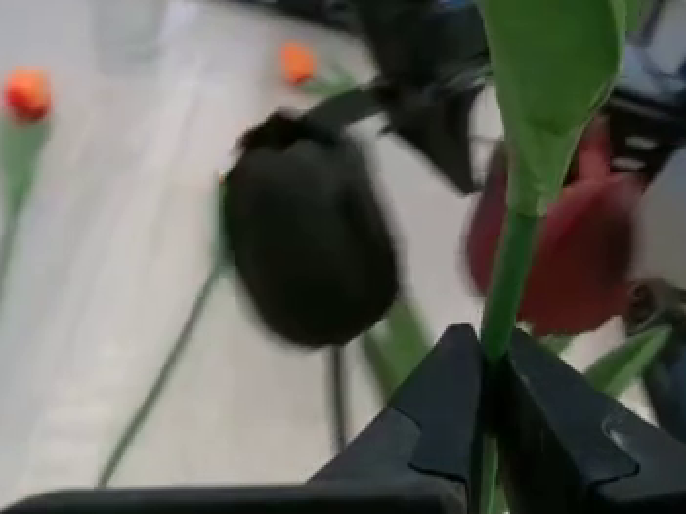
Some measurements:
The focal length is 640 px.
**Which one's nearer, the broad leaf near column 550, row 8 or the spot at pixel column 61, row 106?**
Pretty sure it's the broad leaf near column 550, row 8.

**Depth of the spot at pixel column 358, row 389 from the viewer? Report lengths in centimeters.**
Roughly 47.6 cm from the viewpoint.

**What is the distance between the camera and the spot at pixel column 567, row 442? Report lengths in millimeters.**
Roughly 64 mm from the viewpoint.

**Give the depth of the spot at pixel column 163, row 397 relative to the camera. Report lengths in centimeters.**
Close to 43.4 cm.

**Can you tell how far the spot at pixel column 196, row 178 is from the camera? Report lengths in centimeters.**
The depth is 58.6 cm.

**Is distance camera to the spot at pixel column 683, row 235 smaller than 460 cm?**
yes

